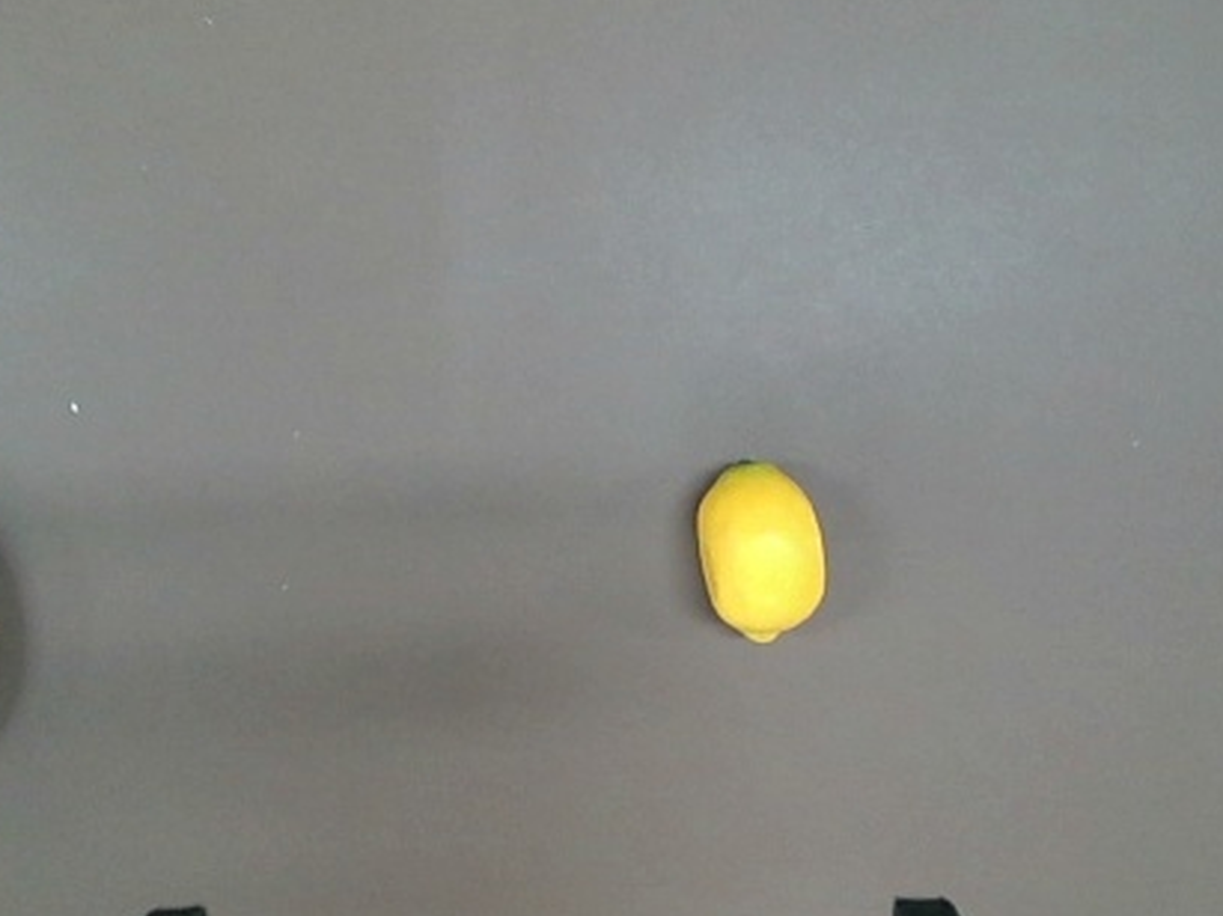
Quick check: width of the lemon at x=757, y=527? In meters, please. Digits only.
0.057
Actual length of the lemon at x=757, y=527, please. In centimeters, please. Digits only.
8.6
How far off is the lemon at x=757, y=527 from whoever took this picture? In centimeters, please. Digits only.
54.9
